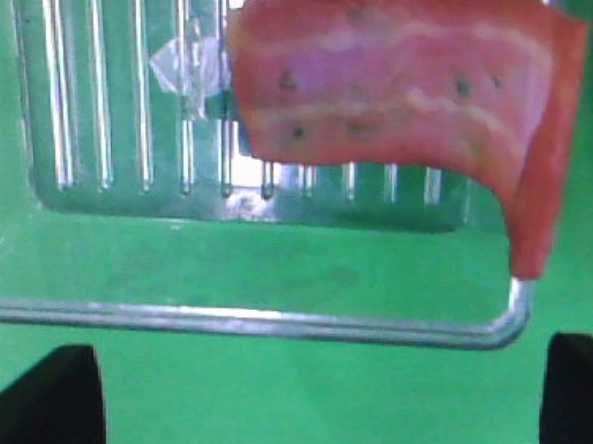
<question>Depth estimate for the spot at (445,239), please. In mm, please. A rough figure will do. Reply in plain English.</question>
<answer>The distance from the camera to the spot at (445,239) is 211 mm.</answer>
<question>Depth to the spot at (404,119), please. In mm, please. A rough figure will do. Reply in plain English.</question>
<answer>The scene depth at the spot at (404,119) is 191 mm.</answer>
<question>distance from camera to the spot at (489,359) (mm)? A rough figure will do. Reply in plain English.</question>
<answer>By my estimate, the spot at (489,359) is 222 mm from the camera.</answer>
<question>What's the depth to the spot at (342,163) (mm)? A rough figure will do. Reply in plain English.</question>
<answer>Measured from the camera, the spot at (342,163) is 202 mm away.</answer>
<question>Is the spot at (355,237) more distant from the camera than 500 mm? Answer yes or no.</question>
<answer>no</answer>
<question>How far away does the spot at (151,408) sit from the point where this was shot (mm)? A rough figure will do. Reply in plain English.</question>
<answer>The distance from the camera to the spot at (151,408) is 237 mm.</answer>
